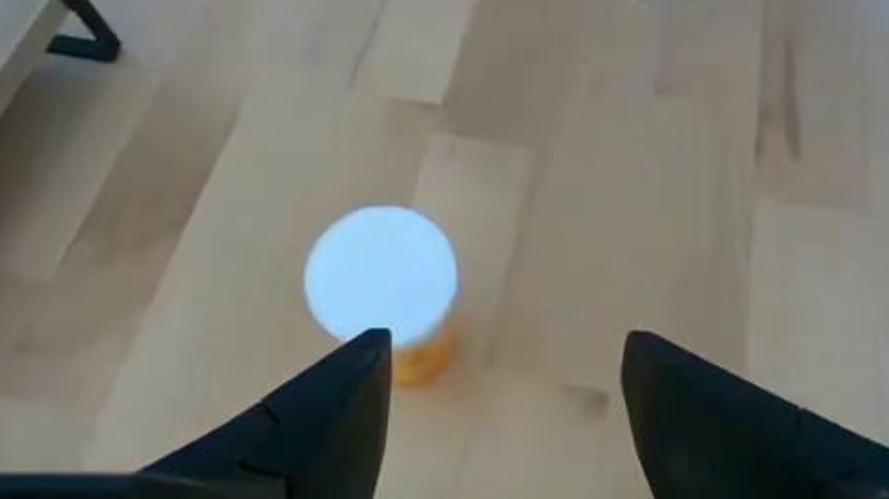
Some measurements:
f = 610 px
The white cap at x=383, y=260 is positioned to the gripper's left.
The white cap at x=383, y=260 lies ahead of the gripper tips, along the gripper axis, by 7 cm.
